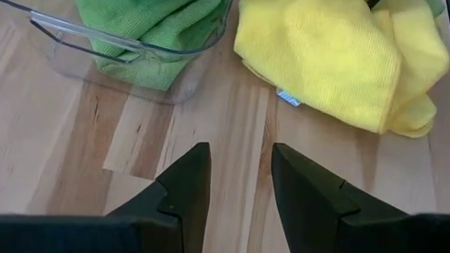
Is the yellow cloth located at (355,58) within a radius of 400 millimeters around the gripper fingertips? yes
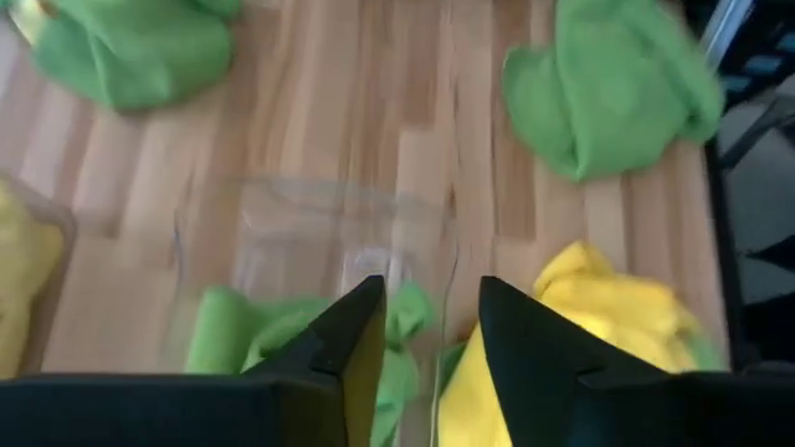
Is the yellow microfiber towel located at (625,308) within a radius of 600 millimeters around the gripper fingertips? yes
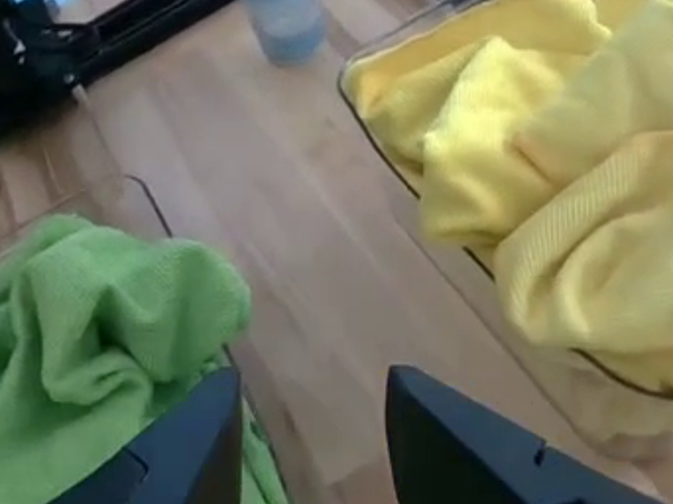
Is the yellow cloth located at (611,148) within a radius of 120 millimeters around the gripper fingertips? no
